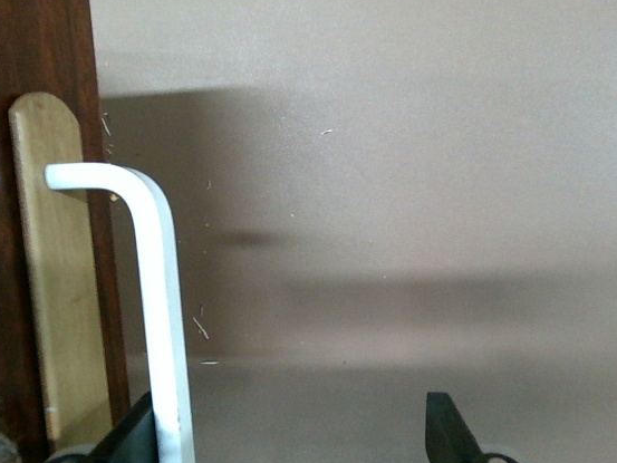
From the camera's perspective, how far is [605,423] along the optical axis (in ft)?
0.865

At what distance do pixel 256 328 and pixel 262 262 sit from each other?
0.044 metres

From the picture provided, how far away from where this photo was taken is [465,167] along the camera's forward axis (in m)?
0.259

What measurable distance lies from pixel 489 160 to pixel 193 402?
24.7 cm

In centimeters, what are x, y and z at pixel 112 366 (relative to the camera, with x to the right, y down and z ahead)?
(-7.1, 4.9, 15.8)

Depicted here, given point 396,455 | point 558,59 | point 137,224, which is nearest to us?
point 137,224

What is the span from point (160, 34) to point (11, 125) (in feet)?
0.559

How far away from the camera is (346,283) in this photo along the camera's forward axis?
10.76 inches

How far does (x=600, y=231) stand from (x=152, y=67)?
0.963ft

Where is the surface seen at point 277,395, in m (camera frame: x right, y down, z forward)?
(-0.021, 0.109, 0.285)

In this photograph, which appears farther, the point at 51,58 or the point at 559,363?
the point at 559,363

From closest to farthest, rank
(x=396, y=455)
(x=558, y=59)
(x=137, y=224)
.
(x=137, y=224) → (x=558, y=59) → (x=396, y=455)

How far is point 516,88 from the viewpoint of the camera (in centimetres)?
25.2

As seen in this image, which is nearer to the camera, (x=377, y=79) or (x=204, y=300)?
(x=377, y=79)

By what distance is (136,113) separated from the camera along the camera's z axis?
276 mm

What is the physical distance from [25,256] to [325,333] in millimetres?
185

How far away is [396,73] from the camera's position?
0.258 meters

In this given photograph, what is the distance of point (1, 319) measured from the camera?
0.122m

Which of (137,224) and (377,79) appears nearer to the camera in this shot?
(137,224)

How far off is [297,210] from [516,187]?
0.441 feet

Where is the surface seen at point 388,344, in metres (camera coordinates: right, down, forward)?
(0.052, 0.072, 0.274)

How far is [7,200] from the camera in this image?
126 mm

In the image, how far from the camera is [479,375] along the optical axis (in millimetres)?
270
